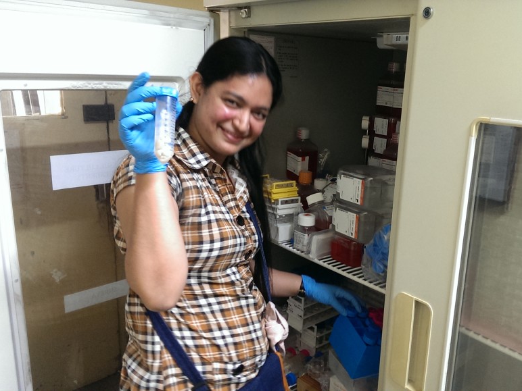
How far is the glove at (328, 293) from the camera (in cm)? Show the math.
Endpoints: (301, 281), (362, 312)
Real size ≈ 16.6 cm
Apparent size = √((362 − 301)² + (312 − 281)²) = 68 px
Focal length ≈ 510 px
Depth = focal length × real size / apparent size = 510 × 16.6 / 68 = 124.5 cm
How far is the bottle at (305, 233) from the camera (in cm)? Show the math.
Endpoints: (309, 213), (299, 251)
Real size ≈ 10.0 cm
Apparent size = √((309 − 299)² + (251 − 213)²) = 39 px
Depth = focal length × real size / apparent size = 510 × 10.0 / 39 = 130.8 cm
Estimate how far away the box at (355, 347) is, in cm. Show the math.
Endpoints: (355, 315), (355, 379)
Real size ≈ 16.1 cm
Apparent size = 379 − 315 = 64 px
Depth = focal length × real size / apparent size = 510 × 16.1 / 64 = 128.3 cm
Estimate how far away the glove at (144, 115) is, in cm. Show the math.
Endpoints: (156, 86), (134, 173)
Real size ≈ 13.8 cm
Apparent size = √((156 − 134)² + (173 − 86)²) = 90 px
Depth = focal length × real size / apparent size = 510 × 13.8 / 90 = 78.2 cm
